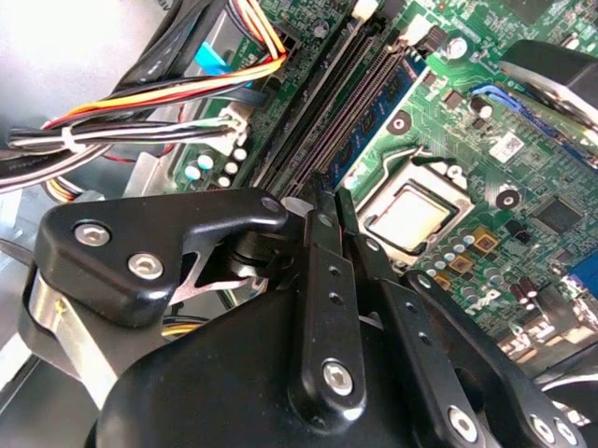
**Calculate the distance from the surface at (280,276) to the processor socket at (406,215). [m] Just the number.**
0.109

**Is the processor socket at (406,215) located more distant from the camera compared to the surface at (410,85)? Yes or no?**
yes

**Give me the depth of the surface at (54,47). [m] Just the number.**
0.182

**Quick check: how far is the surface at (54,47) from the surface at (478,293), in m? Just the number.**
0.275

**how much farther is the surface at (434,206) compared to the surface at (280,276)
[m] Just the number.**
0.083

